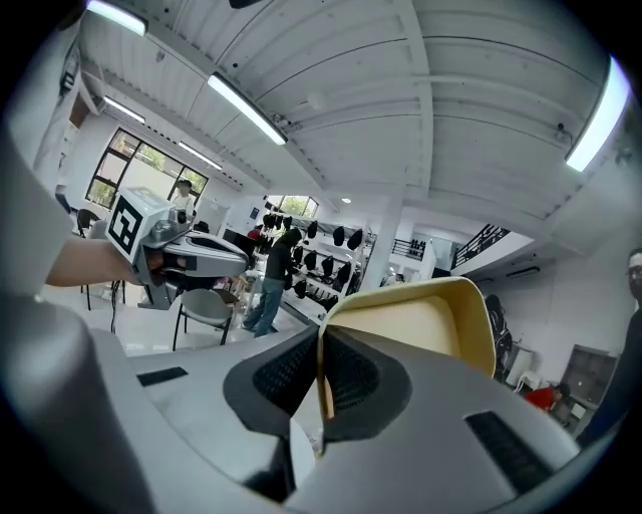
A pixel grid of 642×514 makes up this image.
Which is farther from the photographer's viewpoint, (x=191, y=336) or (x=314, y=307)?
(x=314, y=307)

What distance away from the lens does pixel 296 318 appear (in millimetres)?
2593

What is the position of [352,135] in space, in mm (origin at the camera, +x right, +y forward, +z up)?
(375, 1648, 1532)

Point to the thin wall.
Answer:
(323, 387)

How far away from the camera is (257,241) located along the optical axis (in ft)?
7.761

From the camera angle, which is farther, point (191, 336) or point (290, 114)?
point (290, 114)

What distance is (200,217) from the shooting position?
13.913 feet

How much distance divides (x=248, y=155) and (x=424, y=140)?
3.415 m

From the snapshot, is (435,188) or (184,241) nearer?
(184,241)

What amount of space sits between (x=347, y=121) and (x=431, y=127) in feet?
3.137

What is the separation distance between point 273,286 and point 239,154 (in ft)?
10.642

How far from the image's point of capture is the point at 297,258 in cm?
216.7

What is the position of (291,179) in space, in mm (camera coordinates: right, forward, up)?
(-792, 3524, 1870)

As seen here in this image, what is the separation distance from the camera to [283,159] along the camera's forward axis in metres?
2.726

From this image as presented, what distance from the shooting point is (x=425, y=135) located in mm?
1123

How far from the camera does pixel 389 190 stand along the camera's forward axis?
232.5 cm

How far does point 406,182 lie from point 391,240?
988 mm

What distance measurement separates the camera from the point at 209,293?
1056mm
